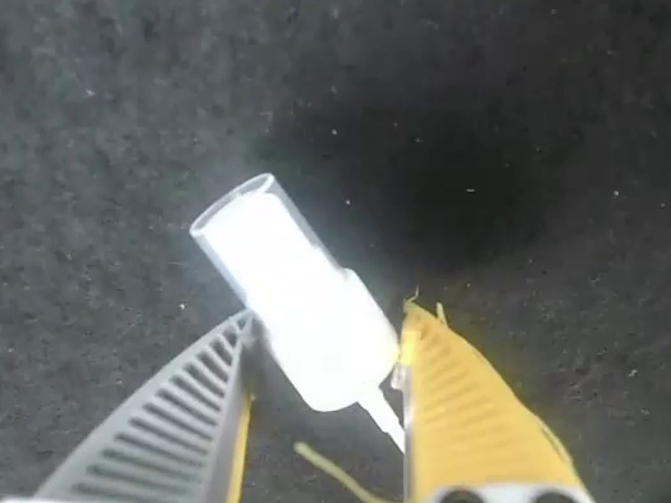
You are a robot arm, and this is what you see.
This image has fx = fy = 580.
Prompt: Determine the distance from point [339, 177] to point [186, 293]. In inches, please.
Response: 1.8 in

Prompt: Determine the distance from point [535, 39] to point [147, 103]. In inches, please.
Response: 2.9 in

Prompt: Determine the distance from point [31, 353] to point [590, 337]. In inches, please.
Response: 5.5 in

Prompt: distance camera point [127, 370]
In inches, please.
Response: 5.8 in

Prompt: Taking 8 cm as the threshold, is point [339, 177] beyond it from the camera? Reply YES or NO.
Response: YES

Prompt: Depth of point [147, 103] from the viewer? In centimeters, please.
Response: 11.1 cm

